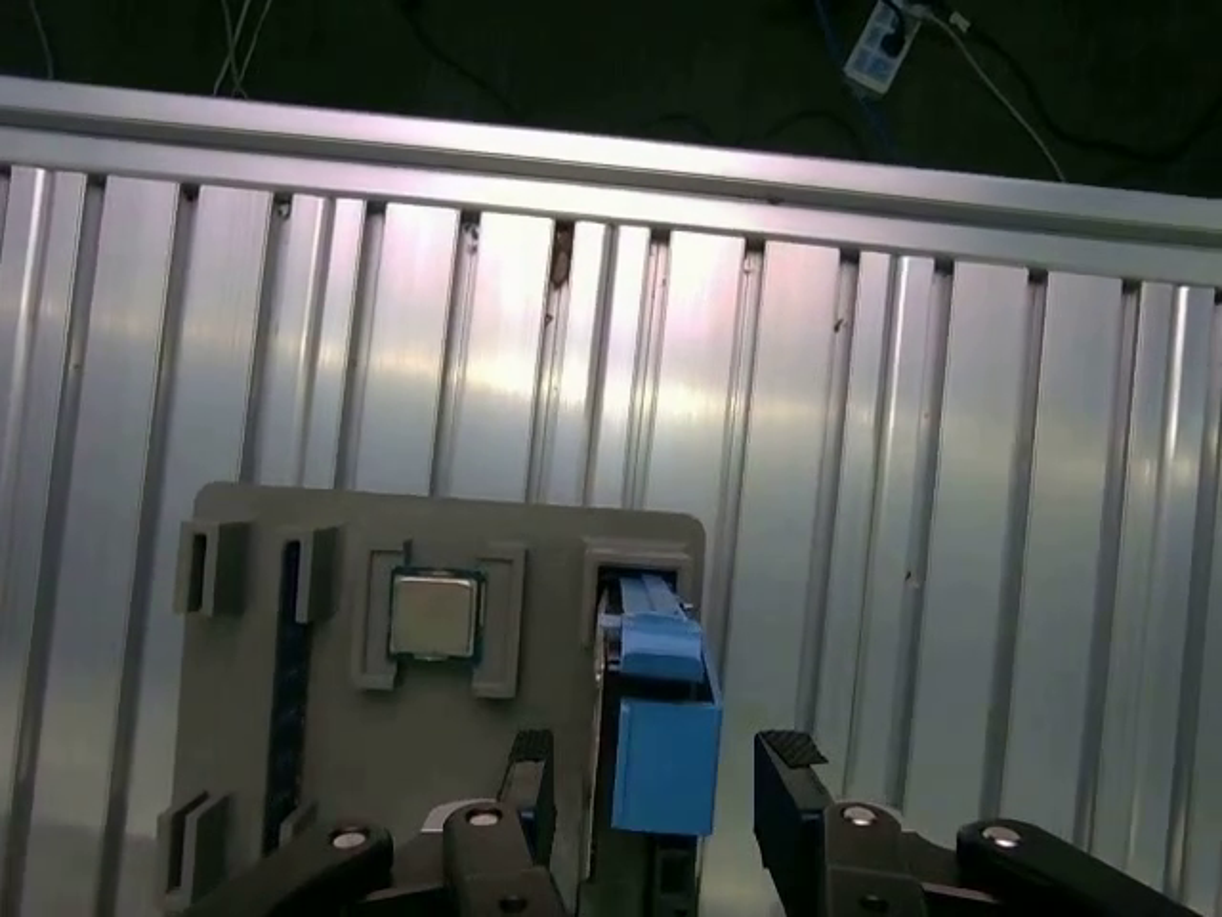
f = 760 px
### Which direction, right or left in the image, do you nudge the square silver processor chip at (434, 616) to move it farther from the disk?
Left.

### After a 90-degree counterclockwise rotation of the image, is the disk positioned above or below the square silver processor chip at (434, 616)?
Above.

### Suppose a sound pulse were emitted from the camera. Which would it hit sooner, the square silver processor chip at (434, 616) or the disk?
The disk.

